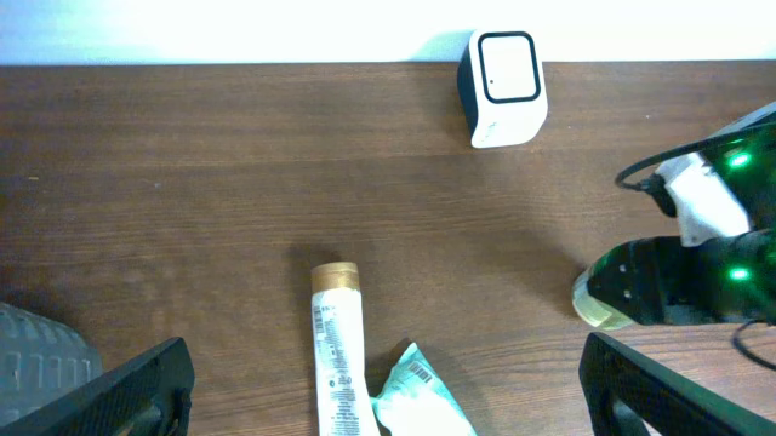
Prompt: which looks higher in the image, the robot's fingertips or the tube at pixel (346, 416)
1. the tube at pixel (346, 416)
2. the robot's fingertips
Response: 2. the robot's fingertips

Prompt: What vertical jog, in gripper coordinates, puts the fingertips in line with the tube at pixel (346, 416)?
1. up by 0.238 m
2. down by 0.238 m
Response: 2. down by 0.238 m

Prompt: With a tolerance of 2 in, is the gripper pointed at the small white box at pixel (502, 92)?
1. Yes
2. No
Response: 2. No

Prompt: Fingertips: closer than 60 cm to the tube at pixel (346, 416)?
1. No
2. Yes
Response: 2. Yes

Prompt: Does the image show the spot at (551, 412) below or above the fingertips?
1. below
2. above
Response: 1. below

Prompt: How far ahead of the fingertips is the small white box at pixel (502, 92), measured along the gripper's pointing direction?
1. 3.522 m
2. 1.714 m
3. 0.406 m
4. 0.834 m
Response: 3. 0.406 m

